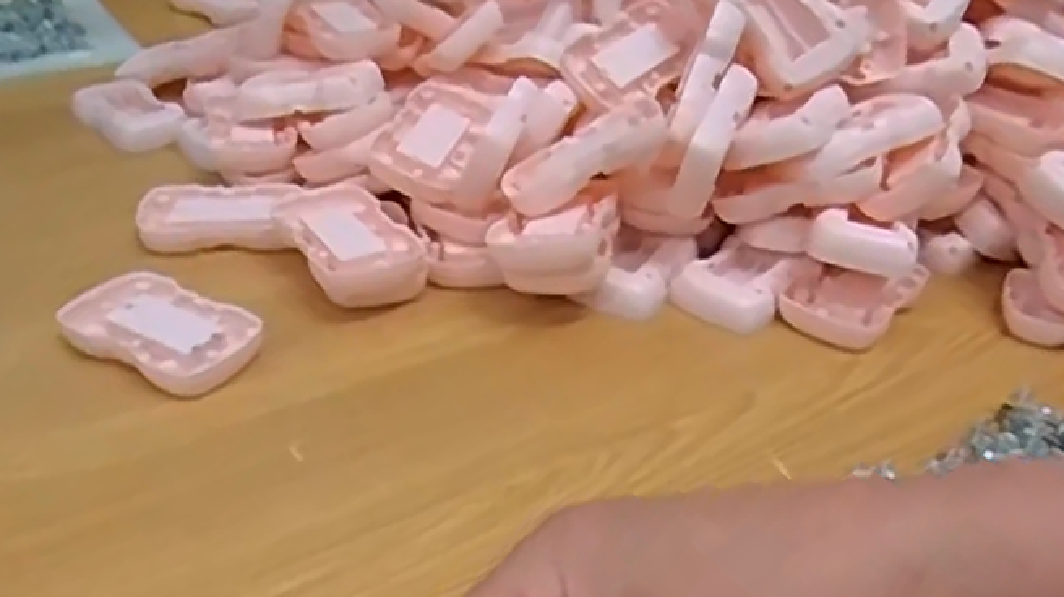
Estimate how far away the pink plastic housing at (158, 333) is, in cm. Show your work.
Edge pixels: (76, 296), (243, 366)
Physical size ≈ 8.3 cm
Apparent size = √((243 − 76)² + (366 − 296)²) = 181 px
Focal length ≈ 1040 px
Depth = focal length × physical size ÷ apparent size = 1040 × 8.3 ÷ 181 = 47.7 cm
